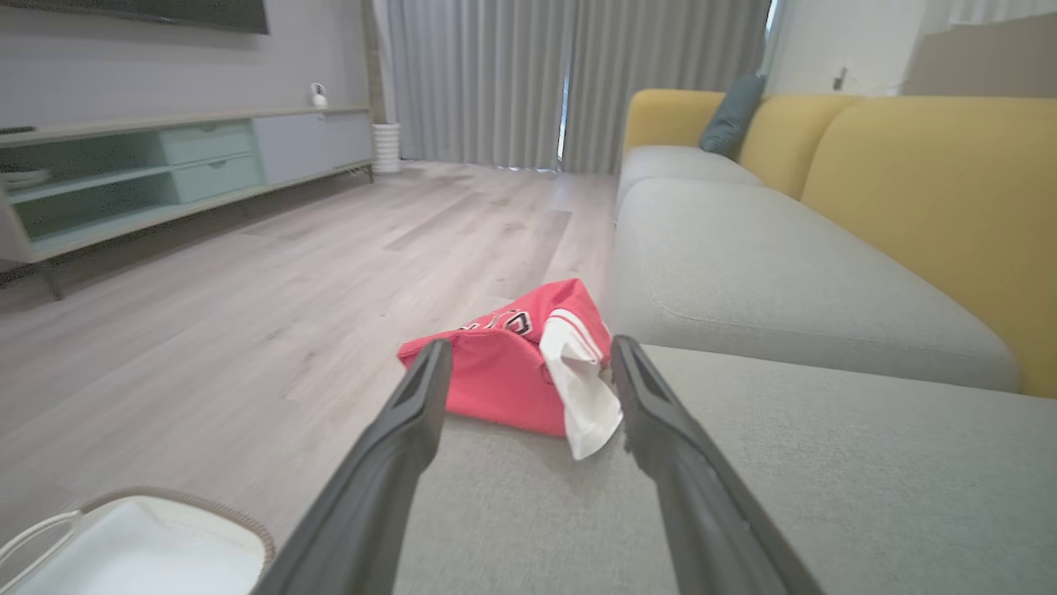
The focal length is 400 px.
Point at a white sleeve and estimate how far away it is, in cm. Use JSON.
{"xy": [571, 352], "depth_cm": 29.7}
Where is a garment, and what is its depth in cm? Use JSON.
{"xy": [530, 352], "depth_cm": 30.1}
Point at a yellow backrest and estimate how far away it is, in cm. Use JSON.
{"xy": [934, 166], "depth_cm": 80.3}
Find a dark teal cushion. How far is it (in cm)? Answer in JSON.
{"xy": [724, 130], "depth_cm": 211.5}
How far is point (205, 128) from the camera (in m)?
1.639
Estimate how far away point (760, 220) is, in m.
0.947
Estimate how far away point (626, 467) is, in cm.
29.2
